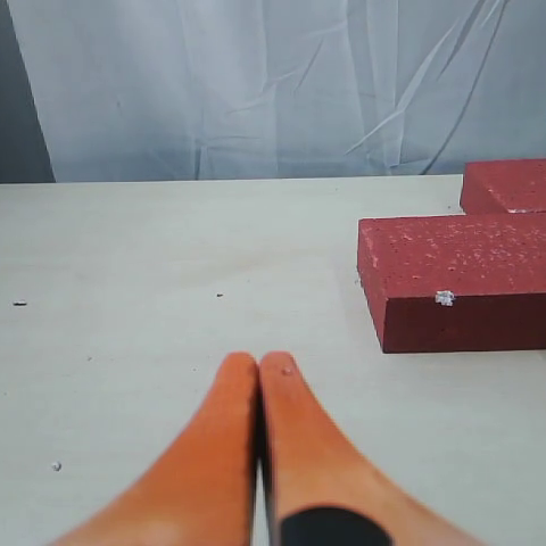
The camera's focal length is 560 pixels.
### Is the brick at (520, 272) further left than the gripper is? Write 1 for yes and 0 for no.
0

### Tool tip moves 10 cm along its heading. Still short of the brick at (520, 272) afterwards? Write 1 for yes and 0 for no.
1

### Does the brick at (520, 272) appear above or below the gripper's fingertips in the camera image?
above

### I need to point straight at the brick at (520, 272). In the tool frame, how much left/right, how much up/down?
18.9 cm right and 8.6 cm down

